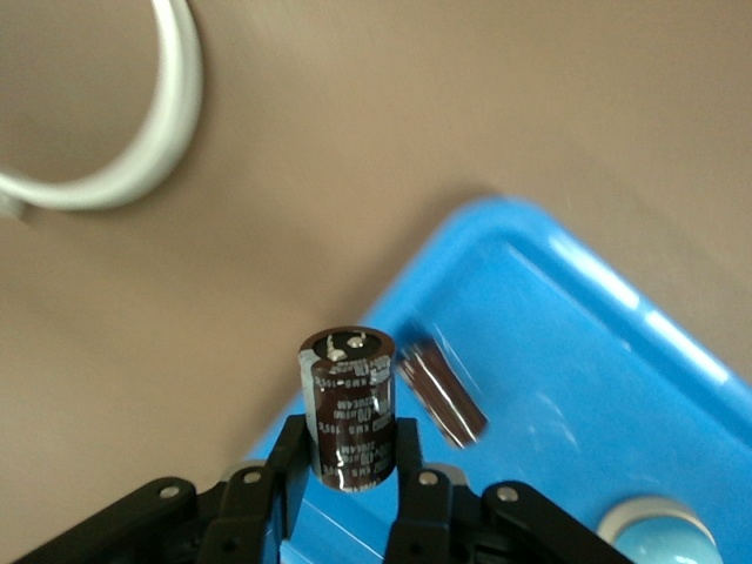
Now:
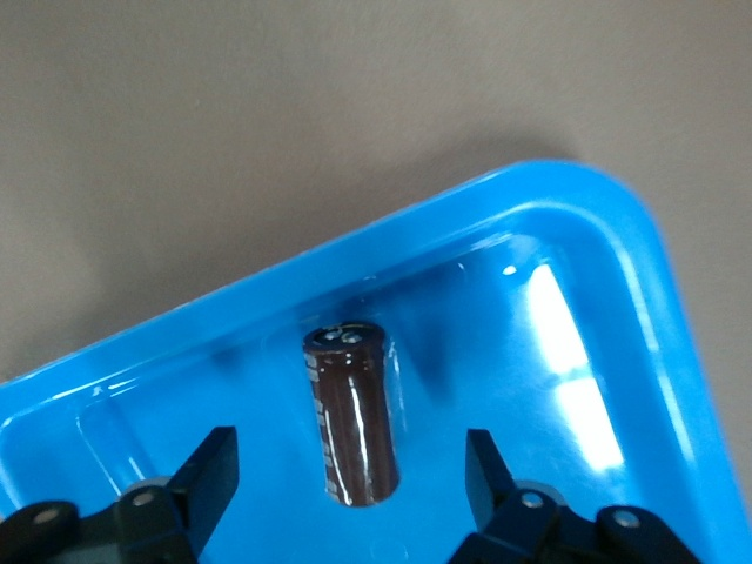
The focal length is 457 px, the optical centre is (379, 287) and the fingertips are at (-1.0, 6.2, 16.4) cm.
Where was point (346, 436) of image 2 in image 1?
[442, 406]
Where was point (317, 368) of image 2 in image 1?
[409, 373]
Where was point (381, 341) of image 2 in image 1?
[435, 345]
